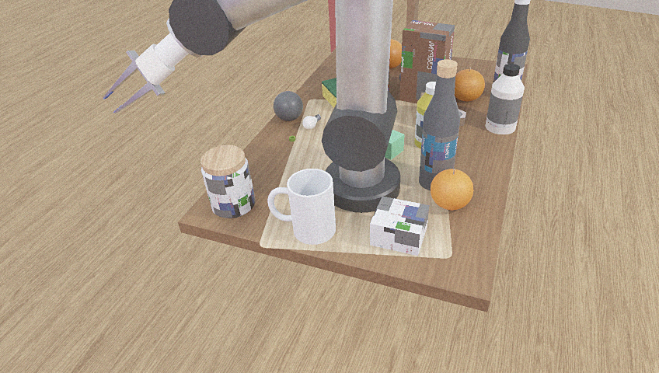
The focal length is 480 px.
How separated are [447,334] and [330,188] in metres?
0.96

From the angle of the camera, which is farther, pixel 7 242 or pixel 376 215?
pixel 7 242

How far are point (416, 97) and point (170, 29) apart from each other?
558 millimetres

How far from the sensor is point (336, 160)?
78.2 cm

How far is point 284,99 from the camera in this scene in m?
1.04

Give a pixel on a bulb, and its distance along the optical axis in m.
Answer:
(311, 121), 1.033 m

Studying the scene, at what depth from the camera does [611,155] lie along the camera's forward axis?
84.93 inches

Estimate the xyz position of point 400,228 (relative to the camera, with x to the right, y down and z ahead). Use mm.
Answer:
(107, 63, 726)

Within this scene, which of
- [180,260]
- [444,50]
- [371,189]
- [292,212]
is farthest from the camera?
[180,260]

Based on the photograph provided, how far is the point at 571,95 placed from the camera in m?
2.60

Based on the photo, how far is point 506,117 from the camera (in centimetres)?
97.1

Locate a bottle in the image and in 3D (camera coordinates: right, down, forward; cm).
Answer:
(440, 126), at (18.0, -9.8, 77.9)

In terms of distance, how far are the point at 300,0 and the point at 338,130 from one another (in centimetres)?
19.7

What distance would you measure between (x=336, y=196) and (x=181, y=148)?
1.76 metres

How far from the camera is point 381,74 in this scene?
2.322 feet

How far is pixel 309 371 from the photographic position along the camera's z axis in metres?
1.42

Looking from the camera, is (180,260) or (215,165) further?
(180,260)

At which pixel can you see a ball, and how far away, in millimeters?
(287, 106), 1039 millimeters

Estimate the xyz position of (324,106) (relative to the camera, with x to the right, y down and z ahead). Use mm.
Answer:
(-12, -187, 1128)

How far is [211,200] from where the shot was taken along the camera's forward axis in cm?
82.1

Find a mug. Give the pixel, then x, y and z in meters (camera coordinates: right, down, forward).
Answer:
(308,209), at (-0.031, 0.035, 0.729)
